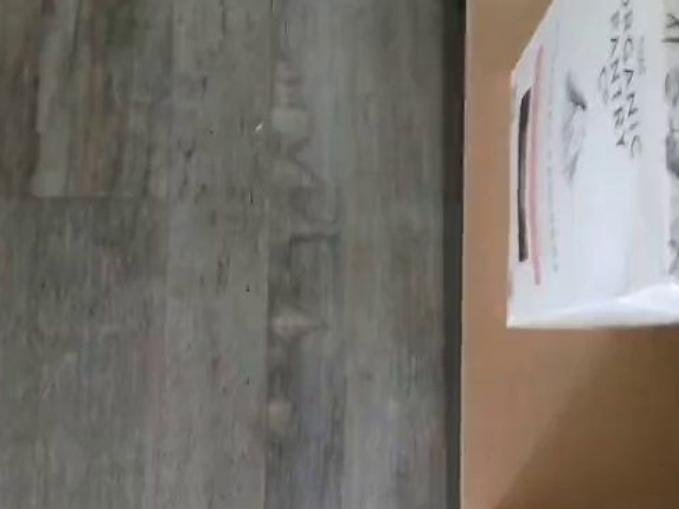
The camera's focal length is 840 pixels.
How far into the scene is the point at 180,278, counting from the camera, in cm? 44.3 cm.
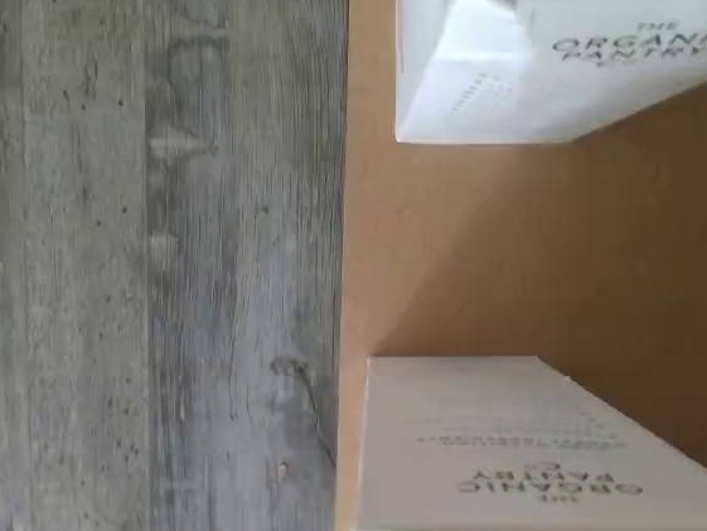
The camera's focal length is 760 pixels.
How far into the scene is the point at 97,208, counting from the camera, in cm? 35.7 cm.
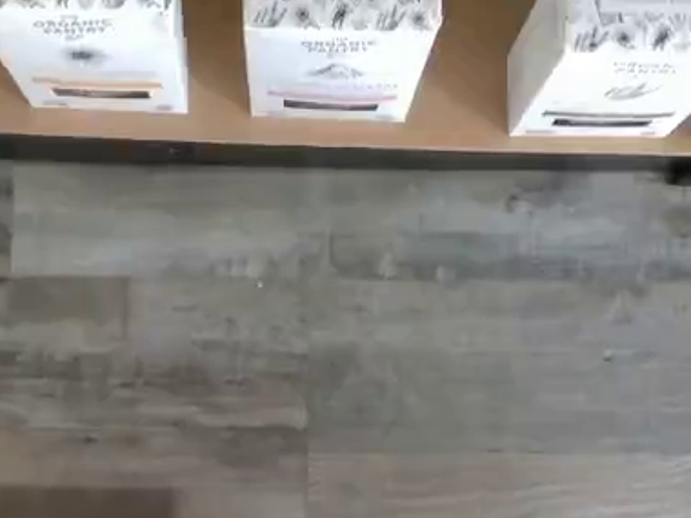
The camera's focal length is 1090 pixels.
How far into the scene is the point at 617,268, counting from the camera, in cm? 92.6 cm.
